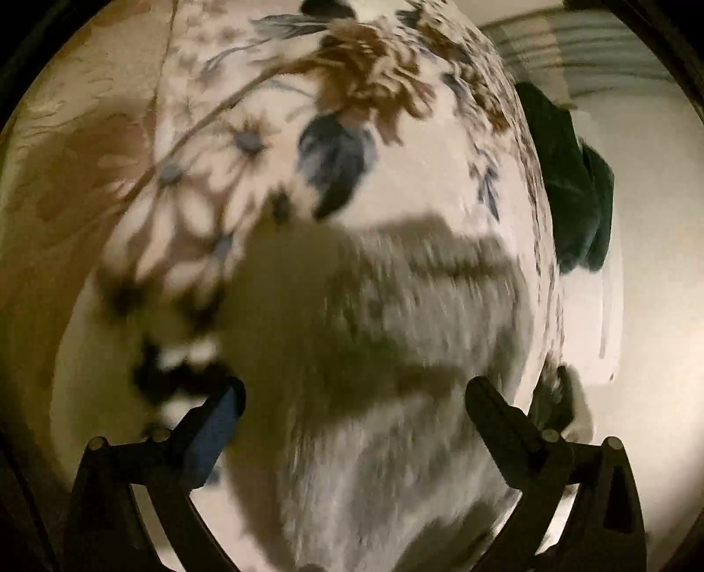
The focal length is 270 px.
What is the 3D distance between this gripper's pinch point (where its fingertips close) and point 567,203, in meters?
1.16

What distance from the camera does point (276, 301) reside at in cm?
11.6

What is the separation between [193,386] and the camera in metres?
0.09

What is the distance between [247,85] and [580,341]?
1.91m

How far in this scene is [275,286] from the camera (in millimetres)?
116

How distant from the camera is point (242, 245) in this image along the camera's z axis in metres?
0.11

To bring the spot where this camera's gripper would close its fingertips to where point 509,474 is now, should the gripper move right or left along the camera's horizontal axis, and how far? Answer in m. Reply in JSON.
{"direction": "right", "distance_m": 0.051}

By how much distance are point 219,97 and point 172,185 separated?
0.05 metres

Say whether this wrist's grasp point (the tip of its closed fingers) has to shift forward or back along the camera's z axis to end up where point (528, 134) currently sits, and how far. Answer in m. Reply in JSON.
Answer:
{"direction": "forward", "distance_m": 0.426}

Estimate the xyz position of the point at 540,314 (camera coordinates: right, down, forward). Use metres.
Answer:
(0.419, 0.031, 0.499)

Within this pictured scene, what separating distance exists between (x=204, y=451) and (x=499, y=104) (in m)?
0.55

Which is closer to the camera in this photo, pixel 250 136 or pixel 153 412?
pixel 153 412

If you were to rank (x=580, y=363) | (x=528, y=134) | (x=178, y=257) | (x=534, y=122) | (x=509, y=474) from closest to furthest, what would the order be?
(x=509, y=474), (x=178, y=257), (x=528, y=134), (x=534, y=122), (x=580, y=363)

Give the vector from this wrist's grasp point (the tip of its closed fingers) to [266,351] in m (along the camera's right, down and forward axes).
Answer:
(-0.038, -0.013, -0.018)

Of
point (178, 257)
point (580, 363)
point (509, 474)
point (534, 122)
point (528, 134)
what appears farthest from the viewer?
point (580, 363)

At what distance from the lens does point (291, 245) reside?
0.12 metres

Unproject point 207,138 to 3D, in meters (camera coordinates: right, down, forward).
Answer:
(-0.066, -0.074, 0.093)

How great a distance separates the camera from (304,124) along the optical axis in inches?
4.59

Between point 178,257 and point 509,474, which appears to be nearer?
point 509,474

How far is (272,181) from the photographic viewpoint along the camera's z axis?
113 millimetres

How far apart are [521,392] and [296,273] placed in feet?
1.54

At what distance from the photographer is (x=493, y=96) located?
11.61 inches

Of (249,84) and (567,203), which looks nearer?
(249,84)

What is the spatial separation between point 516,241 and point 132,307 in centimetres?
38.9

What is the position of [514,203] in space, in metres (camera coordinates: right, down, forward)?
(0.226, -0.137, 0.313)

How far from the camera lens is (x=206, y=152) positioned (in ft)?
0.31

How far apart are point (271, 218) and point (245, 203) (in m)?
0.01
